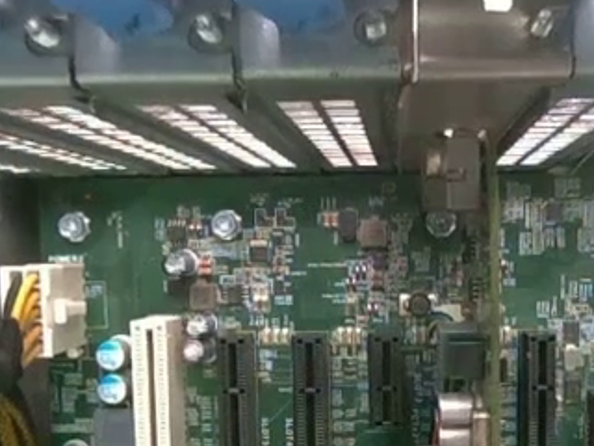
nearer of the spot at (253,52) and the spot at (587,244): spot at (253,52)
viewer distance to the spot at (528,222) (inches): 7.6
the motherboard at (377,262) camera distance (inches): 7.8
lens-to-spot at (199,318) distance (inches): 7.9
